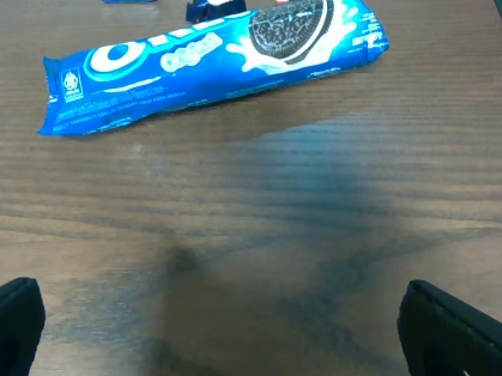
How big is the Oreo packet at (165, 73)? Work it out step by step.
Real size ≈ 17.0 cm
Edge pixels: (49, 100), (379, 24)
Apparent size = √((379 - 49)² + (100 - 24)²) = 339 px
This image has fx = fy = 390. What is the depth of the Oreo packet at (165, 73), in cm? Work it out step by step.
Distance = focal length × real size / apparent size = 390 × 17.0 / 339 = 19.6 cm
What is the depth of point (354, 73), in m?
0.23
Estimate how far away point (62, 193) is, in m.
0.20
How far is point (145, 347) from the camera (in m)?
0.17
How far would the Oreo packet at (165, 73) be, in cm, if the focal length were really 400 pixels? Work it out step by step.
Distance = focal length × real size / apparent size = 400 × 17.0 / 339 = 20.1 cm
